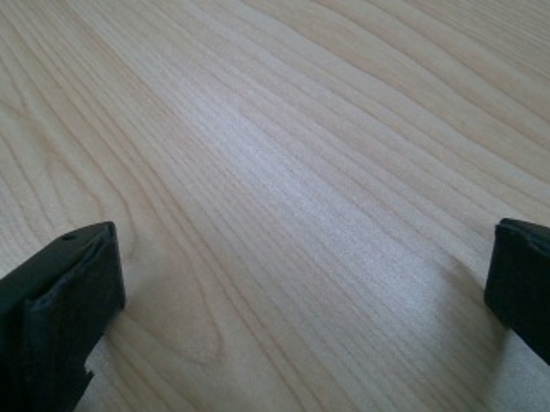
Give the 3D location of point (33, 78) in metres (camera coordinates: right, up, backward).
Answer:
(-0.085, 0.045, -0.130)

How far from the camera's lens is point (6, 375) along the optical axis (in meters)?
0.050

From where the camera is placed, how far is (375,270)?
0.099 m

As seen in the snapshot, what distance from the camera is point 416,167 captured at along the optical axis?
0.375 ft

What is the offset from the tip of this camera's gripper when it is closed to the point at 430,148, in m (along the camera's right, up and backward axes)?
(0.042, 0.025, -0.005)

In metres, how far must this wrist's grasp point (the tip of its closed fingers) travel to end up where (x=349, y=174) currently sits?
0.022

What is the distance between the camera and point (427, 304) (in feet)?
0.312

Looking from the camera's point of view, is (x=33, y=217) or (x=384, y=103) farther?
(x=384, y=103)

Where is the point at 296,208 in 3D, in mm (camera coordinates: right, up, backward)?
(6, -1, -107)

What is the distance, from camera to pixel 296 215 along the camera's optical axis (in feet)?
0.349

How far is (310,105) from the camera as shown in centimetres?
12.5

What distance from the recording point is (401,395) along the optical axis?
0.281 feet

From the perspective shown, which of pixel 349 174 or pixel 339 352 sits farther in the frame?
pixel 349 174

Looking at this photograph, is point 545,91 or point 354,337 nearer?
point 354,337

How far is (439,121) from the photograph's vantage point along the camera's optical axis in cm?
12.3

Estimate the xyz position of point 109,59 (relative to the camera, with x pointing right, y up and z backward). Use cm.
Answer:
(-6.0, 5.3, -13.4)

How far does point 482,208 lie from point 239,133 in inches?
2.98

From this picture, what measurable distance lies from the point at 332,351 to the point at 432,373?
24mm

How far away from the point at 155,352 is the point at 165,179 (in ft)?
0.160

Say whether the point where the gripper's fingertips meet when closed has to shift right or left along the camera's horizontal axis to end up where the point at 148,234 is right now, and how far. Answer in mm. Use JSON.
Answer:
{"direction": "left", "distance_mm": 42}

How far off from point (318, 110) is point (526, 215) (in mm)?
69

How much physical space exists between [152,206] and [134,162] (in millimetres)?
17

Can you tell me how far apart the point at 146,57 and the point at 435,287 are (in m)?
0.122

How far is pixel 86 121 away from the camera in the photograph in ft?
0.397

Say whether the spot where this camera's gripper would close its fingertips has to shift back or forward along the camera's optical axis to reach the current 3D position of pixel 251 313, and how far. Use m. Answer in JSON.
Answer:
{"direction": "back", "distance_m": 0.019}
